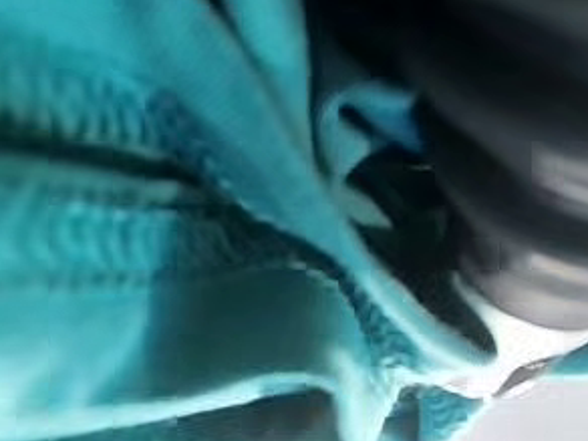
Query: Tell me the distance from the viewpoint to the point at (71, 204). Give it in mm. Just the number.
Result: 79
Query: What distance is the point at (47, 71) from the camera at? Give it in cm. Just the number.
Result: 7.6
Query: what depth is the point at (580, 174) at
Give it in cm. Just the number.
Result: 6.9
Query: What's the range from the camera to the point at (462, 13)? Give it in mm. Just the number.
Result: 73
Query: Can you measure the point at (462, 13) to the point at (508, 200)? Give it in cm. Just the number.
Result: 2.3
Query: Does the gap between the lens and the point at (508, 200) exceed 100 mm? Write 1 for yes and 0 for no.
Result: 0
